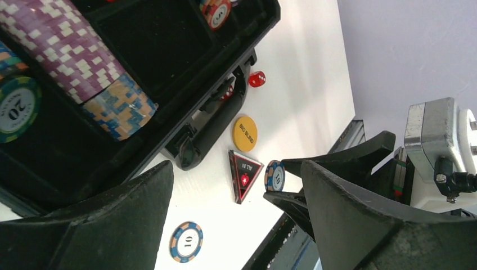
(1) What's the camera depth reading for the red die @ (x=257, y=79), in cm? Roughly is fine.
Solution: 33 centimeters
(2) What's the camera depth reading for the yellow big-blind button @ (x=244, y=133), in cm? Roughly is fine.
Solution: 32 centimeters
(3) What's the camera depth reading for the blue disc @ (x=188, y=235), in cm? Roughly is fine.
Solution: 25 centimeters
(4) how far left or right do the fingers have to go to be in line with the blue disc @ (x=188, y=235)
Give it in cm. Roughly is fine.
Solution: left 5 centimeters
(5) On which side, left or right, of the fingers is the red die @ (x=257, y=79)?
Solution: right
